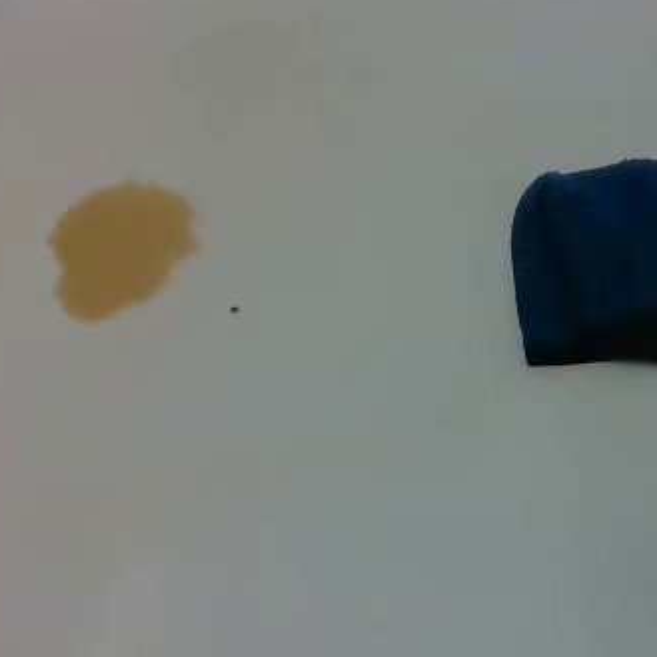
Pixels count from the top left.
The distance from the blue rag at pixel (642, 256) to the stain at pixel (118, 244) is 26.5 centimeters.
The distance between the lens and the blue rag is 59.8 centimeters.
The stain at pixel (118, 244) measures 7.2 centimeters across.
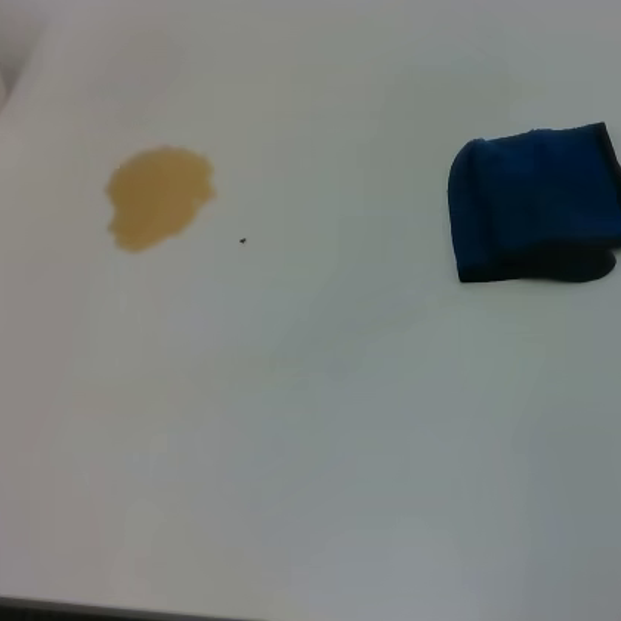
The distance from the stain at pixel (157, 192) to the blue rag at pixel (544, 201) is 26.4 centimeters.
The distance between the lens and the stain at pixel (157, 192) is 62.0 centimeters.
